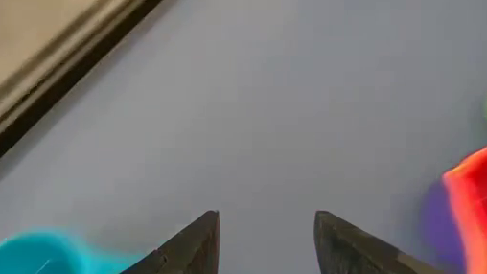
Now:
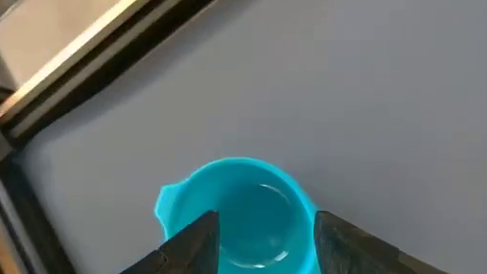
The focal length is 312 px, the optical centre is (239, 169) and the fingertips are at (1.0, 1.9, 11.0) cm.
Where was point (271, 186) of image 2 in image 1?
[60, 261]
